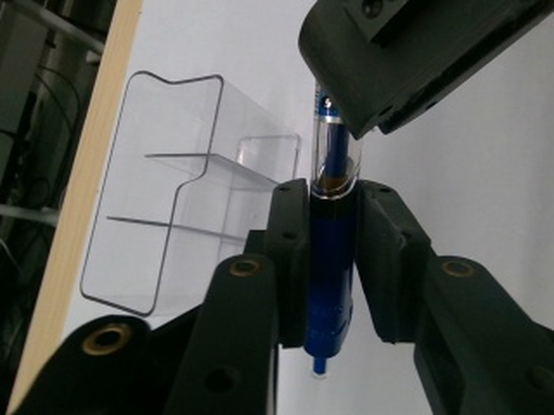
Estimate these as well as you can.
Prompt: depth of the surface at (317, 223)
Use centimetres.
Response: 9.6 cm

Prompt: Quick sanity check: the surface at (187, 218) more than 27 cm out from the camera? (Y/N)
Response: N

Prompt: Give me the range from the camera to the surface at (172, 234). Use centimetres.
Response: 18.0 cm

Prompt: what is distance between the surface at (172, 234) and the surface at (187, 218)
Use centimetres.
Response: 1.2 cm

